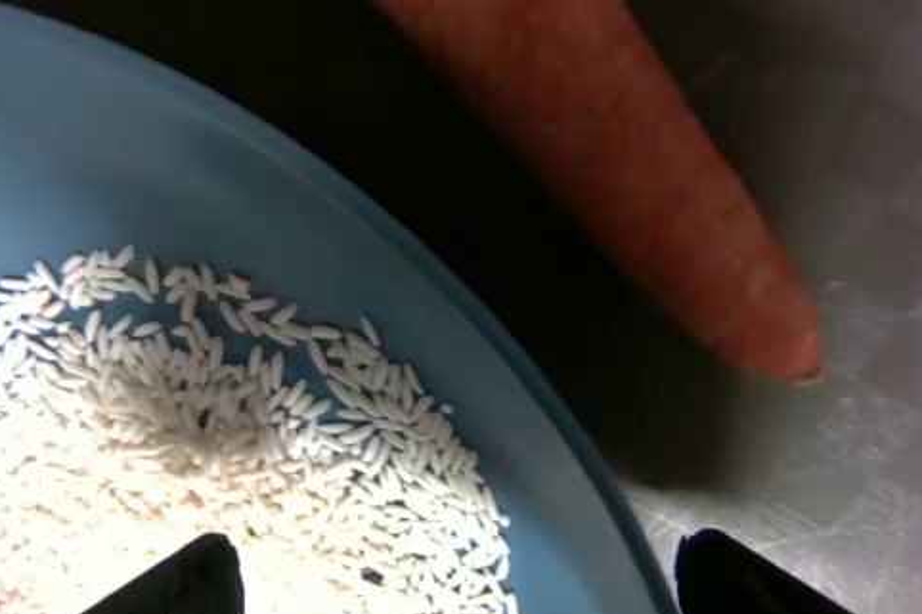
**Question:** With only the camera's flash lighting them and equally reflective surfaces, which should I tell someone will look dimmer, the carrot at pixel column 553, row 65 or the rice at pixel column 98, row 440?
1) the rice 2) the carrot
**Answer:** 1

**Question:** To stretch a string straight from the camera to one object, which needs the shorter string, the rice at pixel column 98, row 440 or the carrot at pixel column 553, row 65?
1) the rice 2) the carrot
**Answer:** 2

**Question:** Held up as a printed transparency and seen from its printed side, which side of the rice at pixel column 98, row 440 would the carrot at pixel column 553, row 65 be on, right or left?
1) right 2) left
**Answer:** 1

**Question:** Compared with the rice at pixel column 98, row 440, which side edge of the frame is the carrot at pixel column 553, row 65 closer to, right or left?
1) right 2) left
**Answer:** 1

